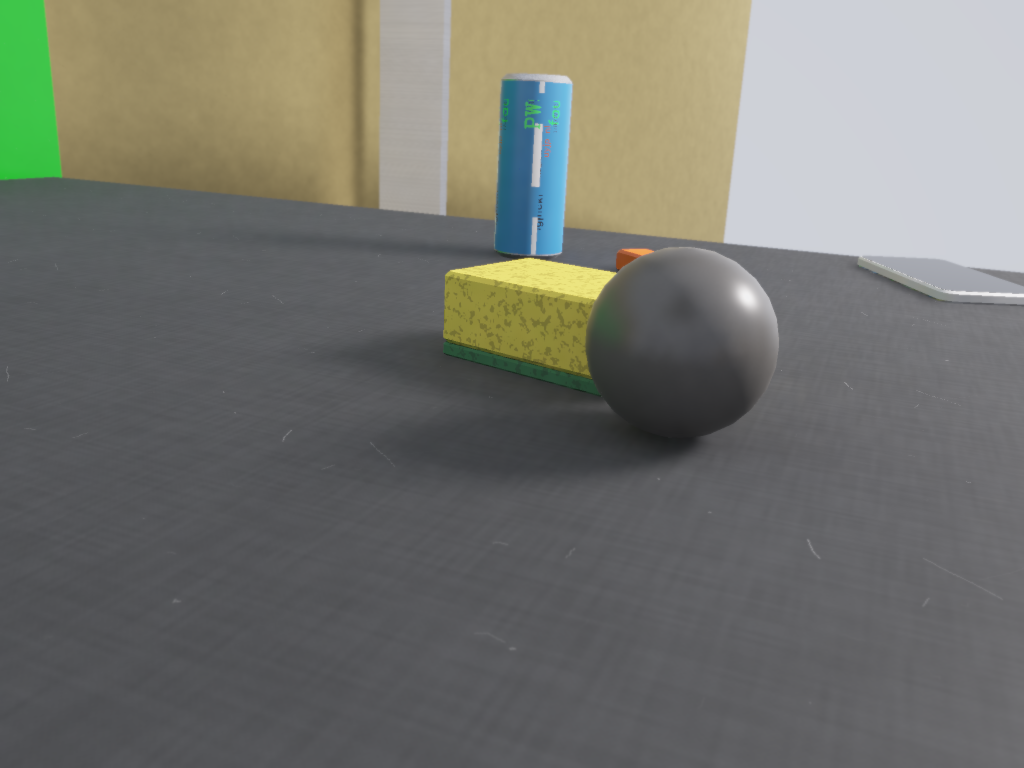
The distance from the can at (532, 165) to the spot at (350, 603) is 20 inches.
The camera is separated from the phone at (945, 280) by 25 inches.
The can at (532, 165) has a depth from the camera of 26 inches.
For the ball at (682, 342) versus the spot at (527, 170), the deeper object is the spot at (527, 170).
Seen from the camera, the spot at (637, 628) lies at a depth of 8 inches.
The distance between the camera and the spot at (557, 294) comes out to 14 inches.
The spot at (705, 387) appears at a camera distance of 11 inches.
